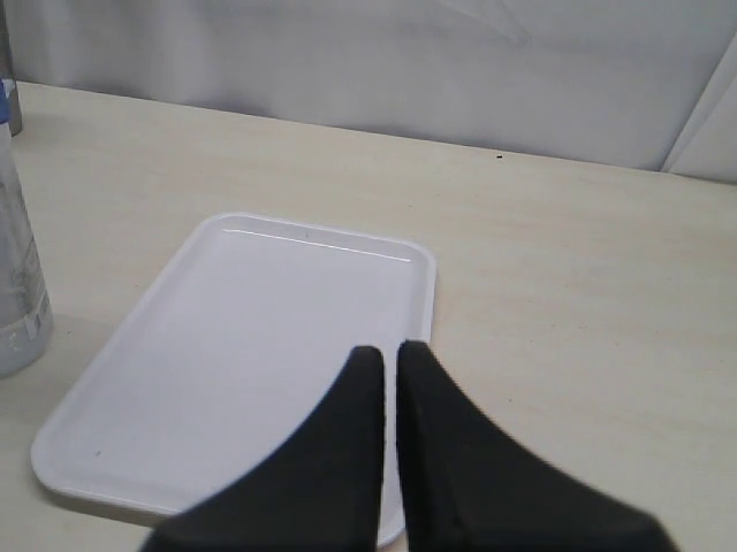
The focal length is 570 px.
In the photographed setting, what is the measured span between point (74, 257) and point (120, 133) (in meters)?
0.23

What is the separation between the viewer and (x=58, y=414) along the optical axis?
1.018 feet

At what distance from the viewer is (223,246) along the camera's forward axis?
47.0 cm

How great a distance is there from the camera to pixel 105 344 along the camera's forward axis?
1.168 feet

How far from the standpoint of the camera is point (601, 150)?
658 mm

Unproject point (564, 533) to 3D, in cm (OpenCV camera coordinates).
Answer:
(1.8, 2.5, 5.1)

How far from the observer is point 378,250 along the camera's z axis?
47.9 cm

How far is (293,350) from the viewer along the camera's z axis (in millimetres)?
380

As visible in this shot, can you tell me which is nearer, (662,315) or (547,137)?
(662,315)

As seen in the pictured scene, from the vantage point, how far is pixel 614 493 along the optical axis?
31.7 cm

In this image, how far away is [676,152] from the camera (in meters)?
0.65

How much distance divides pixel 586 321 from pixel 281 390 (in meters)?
0.24

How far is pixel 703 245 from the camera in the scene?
0.55 m

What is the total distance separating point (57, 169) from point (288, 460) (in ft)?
1.86

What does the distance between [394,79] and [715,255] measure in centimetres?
37.3

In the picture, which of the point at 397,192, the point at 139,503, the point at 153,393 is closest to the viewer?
the point at 139,503

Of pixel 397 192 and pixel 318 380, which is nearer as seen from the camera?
pixel 318 380

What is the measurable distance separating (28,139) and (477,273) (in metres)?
0.48

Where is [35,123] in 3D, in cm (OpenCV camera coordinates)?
(-36.3, -14.3, 62.8)

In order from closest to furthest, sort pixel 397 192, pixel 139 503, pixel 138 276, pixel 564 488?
pixel 564 488
pixel 139 503
pixel 138 276
pixel 397 192

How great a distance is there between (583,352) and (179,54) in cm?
55.8

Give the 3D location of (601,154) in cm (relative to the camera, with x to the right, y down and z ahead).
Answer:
(27.1, -11.5, 66.1)

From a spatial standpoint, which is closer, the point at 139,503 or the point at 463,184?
the point at 139,503
